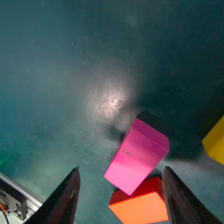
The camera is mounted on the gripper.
**how far till the fingertips are even with the tilted magenta block seen at (136, 155)**
0.6 cm

**So if I just push forward from here, do I pass within 4 cm of the tilted magenta block seen at (136, 155)? Answer yes or no.**
Yes

**Is the robot's tool lined up with the red block seen at (138, 202), allowing 2 cm of error? Answer yes or no.**
No

**Depth to the red block seen at (138, 202), please.**
11.0 cm

